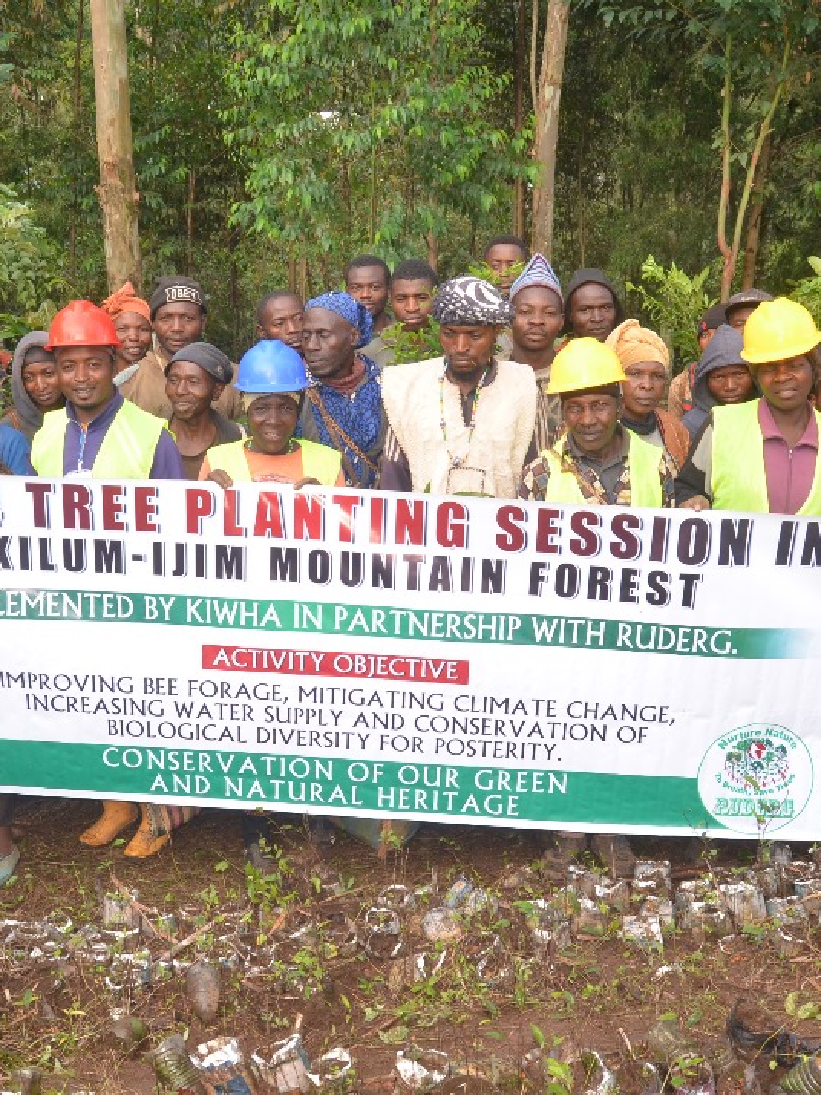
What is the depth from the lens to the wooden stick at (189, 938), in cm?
441.8
